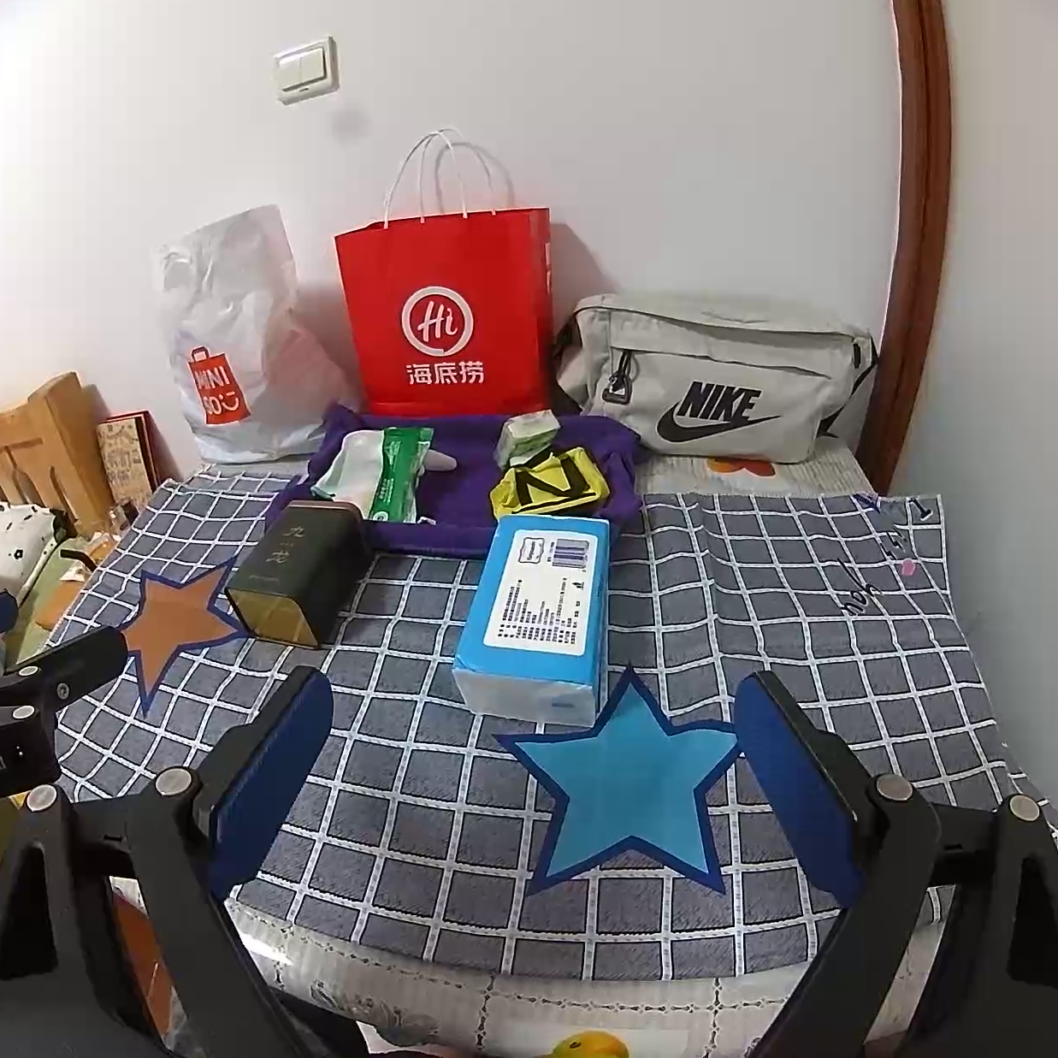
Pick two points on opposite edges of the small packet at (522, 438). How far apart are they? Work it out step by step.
Physical size ≈ 6.6 cm
Endpoints: (497, 446), (558, 428)
Size in pixels = sqrt((558 - 497)^2 + (446 - 428)^2) = 64 px
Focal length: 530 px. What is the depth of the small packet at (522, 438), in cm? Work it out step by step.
Distance from the camera = focal length * physical size / size in pixels = 530 * 6.6 / 64 = 54.7 cm
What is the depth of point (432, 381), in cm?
61.2
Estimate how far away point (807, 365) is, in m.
0.530
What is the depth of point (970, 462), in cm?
46.7
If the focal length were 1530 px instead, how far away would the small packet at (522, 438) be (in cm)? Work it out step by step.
Distance from the camera = focal length * physical size / size in pixels = 1530 * 6.6 / 64 = 157.8 cm
